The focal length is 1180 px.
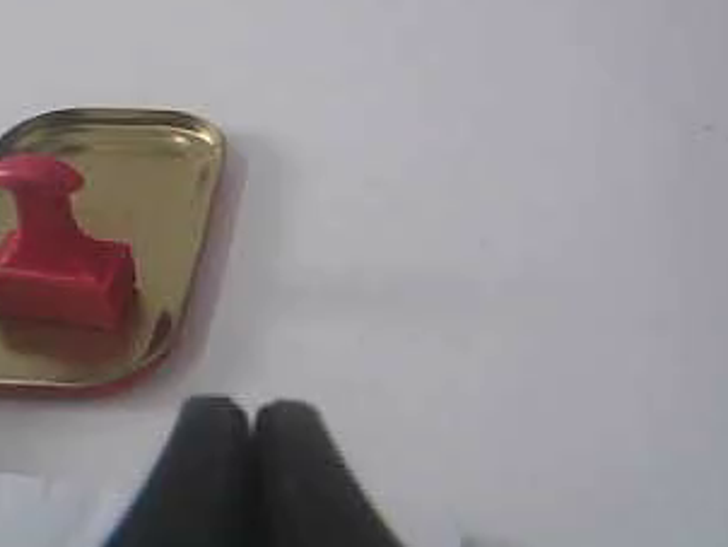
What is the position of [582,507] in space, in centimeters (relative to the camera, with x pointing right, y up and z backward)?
(5.5, -6.0, -32.2)

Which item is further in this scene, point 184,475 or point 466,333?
point 466,333

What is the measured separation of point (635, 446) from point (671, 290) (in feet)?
0.212

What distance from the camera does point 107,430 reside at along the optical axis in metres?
0.344

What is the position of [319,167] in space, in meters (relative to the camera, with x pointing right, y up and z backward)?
(-0.016, 0.039, -0.434)

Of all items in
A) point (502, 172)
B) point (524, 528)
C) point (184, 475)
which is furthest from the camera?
point (502, 172)

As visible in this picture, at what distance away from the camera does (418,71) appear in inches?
18.91

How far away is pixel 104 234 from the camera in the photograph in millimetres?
404

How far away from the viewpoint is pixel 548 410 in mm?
346

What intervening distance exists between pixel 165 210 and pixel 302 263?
0.055 m

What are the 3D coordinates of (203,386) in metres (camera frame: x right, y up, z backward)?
(-0.014, -0.010, -0.105)

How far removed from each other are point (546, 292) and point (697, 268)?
0.048 m

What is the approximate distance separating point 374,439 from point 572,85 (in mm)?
191

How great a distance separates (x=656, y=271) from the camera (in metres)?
0.387

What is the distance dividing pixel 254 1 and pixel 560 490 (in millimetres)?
289

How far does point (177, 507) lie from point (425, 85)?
15.60 inches

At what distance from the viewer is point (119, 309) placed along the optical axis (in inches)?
14.64

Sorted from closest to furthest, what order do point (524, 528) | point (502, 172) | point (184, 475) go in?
1. point (184, 475)
2. point (524, 528)
3. point (502, 172)

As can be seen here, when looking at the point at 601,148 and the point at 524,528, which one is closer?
the point at 524,528

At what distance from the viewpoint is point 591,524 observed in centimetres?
31.8

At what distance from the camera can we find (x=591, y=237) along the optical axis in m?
0.401

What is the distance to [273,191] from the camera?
0.424 m
